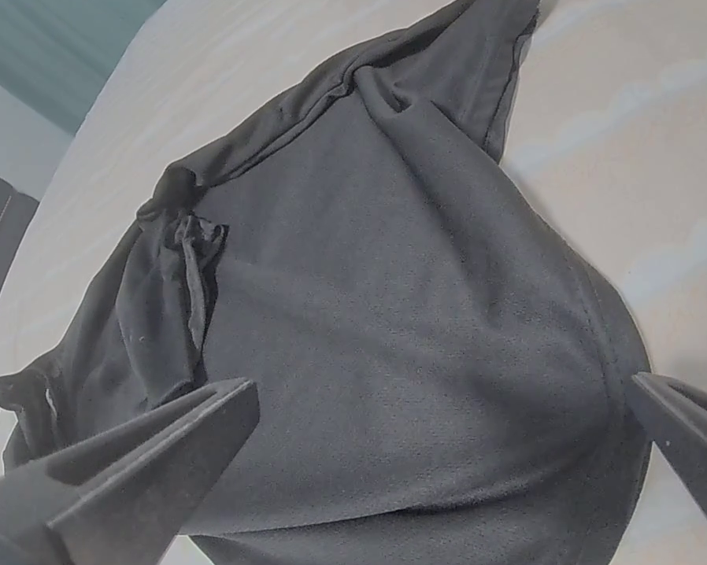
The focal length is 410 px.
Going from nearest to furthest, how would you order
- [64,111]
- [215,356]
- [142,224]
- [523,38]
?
1. [523,38]
2. [215,356]
3. [142,224]
4. [64,111]

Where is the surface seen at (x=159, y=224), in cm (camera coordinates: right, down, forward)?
(-16.7, -4.3, 34.0)

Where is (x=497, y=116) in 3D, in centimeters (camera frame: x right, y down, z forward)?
(7.3, -8.3, 18.7)

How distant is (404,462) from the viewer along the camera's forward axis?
6.11 inches

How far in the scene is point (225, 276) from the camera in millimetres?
276

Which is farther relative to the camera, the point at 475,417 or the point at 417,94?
the point at 417,94

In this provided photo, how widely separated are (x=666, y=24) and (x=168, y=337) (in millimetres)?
360

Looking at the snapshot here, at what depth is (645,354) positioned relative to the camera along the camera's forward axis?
0.12 m

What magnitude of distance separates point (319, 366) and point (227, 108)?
0.31 metres

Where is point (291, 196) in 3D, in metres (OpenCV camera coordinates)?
(-0.041, -0.055, 0.264)

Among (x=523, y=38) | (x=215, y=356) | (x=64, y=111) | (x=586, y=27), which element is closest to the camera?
(x=586, y=27)

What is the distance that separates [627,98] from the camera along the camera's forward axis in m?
0.15

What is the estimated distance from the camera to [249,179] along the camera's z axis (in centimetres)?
30.2

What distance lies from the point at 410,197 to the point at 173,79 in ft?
1.82

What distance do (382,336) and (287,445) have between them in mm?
70

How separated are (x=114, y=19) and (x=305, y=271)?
6.696ft

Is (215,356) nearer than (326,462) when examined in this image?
No

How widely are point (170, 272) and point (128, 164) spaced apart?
310 millimetres

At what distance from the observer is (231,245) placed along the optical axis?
0.941ft

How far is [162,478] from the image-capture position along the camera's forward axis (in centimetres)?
7.4

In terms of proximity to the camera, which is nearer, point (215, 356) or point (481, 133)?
point (481, 133)

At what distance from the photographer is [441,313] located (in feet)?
0.57

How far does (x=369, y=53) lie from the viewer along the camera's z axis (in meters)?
0.24
